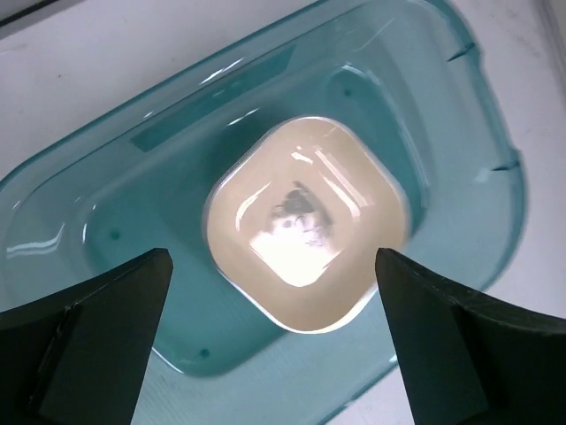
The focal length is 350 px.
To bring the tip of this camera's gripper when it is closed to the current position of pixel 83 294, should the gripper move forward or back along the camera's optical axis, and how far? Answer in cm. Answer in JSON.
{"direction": "back", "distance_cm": 5.6}

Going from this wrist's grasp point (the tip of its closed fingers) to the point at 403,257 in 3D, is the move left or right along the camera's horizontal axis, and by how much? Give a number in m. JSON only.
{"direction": "right", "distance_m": 0.049}

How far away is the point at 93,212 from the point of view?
0.870 ft

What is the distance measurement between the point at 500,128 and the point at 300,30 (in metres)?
0.18

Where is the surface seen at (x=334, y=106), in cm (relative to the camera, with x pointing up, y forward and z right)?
(10.0, 31.3, 4.5)

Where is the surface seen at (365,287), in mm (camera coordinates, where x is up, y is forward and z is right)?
(-55, 272, 63)

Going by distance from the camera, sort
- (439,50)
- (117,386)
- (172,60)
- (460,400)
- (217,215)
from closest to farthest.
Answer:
(460,400) < (117,386) < (217,215) < (172,60) < (439,50)

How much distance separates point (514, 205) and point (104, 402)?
31.1cm

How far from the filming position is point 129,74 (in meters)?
0.26

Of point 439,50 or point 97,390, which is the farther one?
point 439,50

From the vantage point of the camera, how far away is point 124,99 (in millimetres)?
264

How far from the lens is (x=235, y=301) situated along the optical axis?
30.7 centimetres

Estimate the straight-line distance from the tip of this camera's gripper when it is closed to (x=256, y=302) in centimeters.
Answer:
11.0

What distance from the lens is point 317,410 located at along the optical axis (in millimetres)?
343

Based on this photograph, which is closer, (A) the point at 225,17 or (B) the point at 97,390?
(B) the point at 97,390

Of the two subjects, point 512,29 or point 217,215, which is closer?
point 217,215

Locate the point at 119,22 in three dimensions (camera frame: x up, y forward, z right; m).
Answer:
(0.147, 0.258, -0.125)

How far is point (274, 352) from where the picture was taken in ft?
1.06

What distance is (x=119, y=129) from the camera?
0.637 ft

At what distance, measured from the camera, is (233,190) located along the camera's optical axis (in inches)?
9.74

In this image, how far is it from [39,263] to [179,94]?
0.570 ft

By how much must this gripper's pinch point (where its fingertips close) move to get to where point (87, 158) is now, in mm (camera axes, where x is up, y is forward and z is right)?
(49, 44, -106)

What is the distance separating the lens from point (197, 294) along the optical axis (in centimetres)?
29.6

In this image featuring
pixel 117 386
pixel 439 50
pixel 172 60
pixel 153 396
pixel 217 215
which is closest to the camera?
pixel 117 386

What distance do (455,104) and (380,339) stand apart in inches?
9.92

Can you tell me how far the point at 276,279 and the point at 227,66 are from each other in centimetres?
15.9

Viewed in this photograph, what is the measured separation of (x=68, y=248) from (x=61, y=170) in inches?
3.85
